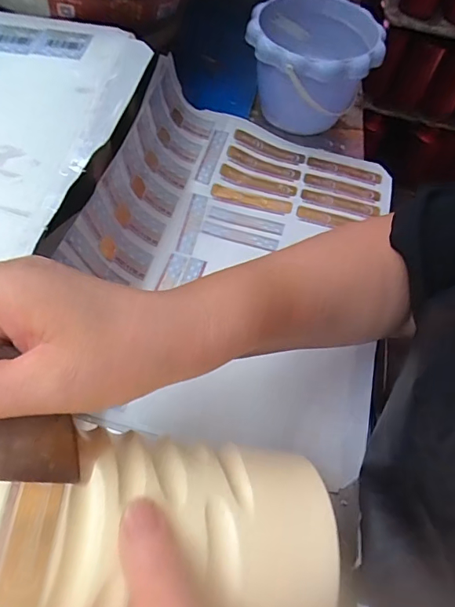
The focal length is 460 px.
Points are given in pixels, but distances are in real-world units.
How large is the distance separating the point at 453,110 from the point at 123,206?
110.8 centimetres

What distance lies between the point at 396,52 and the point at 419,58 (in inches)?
2.82

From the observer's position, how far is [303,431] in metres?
0.41

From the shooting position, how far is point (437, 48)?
1092 millimetres

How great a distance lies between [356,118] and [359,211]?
160 millimetres

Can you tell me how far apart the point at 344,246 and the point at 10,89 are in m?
0.31

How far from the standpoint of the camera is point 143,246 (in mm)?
458

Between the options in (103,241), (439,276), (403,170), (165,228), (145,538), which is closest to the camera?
(145,538)

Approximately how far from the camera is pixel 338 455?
0.40 meters

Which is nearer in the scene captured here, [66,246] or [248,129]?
[66,246]

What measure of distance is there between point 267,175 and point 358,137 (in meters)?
0.15

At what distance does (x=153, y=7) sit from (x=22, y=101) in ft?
0.59

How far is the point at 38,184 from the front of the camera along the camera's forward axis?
0.34 meters

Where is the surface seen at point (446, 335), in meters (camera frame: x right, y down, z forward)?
(0.121, 0.018, 0.251)

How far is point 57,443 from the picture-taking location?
8.13 inches

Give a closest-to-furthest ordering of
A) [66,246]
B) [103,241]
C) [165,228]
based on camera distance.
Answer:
[66,246] < [103,241] < [165,228]

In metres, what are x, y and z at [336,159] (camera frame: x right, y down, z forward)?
(0.138, -0.182, 0.573)

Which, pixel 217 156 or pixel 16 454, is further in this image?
pixel 217 156

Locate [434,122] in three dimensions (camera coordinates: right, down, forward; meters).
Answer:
(0.561, -0.492, 1.236)

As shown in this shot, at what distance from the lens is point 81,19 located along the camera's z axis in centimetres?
43.5

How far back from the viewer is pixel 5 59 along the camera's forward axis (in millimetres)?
403

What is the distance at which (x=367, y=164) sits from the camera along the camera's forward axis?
1.855ft

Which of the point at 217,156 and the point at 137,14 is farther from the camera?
the point at 217,156
